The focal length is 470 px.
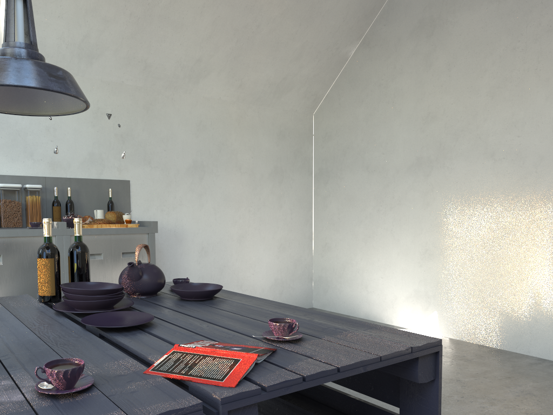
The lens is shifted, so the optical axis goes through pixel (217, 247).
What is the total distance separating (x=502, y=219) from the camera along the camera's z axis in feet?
13.1

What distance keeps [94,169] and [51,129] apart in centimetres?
49

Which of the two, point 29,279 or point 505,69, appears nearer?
point 29,279

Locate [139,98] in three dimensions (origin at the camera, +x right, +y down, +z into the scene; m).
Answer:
(-0.73, -1.41, 4.45)

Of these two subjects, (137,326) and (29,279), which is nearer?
(137,326)

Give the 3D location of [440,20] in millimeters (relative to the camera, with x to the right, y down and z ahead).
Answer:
(2067, -2088, 4336)

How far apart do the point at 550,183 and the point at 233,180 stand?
9.24ft

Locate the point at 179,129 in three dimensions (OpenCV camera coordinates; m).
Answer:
(-0.38, -1.17, 4.70)

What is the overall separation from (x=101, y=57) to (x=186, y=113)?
1.00 metres

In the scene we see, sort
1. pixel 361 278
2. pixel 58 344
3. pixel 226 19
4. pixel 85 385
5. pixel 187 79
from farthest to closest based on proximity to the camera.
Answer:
pixel 361 278, pixel 187 79, pixel 226 19, pixel 58 344, pixel 85 385

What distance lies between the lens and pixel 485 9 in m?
4.01

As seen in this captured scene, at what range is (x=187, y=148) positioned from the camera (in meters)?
4.77

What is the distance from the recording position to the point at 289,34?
15.3 feet

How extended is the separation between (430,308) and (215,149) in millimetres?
2655

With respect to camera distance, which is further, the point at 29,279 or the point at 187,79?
the point at 187,79

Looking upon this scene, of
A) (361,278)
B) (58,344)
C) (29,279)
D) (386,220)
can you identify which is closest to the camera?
(58,344)

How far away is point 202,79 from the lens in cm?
467

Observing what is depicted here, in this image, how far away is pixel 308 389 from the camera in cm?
181

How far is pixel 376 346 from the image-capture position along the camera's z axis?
1.29 metres

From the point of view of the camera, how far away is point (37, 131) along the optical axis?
3.96 m

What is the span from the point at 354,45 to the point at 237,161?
70.2 inches

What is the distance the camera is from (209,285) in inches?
83.8

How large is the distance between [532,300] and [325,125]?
2.85 metres
